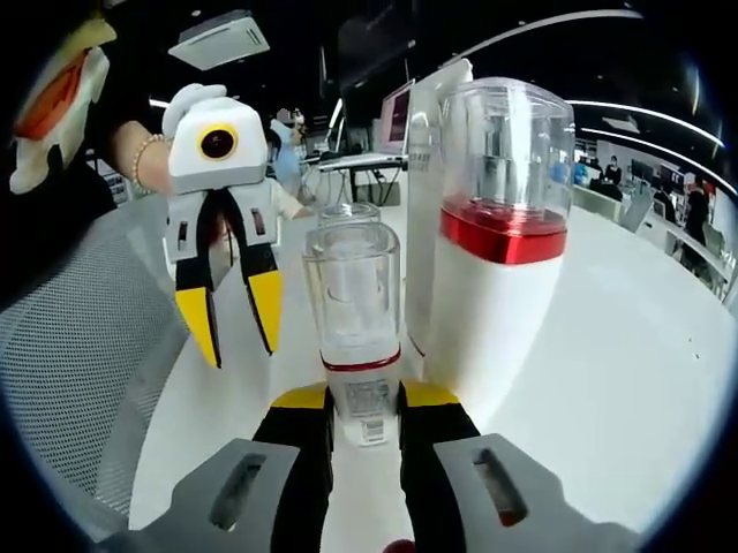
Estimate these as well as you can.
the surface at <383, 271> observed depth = 66 mm.
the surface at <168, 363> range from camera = 195 mm.
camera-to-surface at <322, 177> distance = 1805 mm.
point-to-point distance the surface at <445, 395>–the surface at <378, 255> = 66 mm.
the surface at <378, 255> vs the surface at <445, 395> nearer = The surface at <378, 255>.
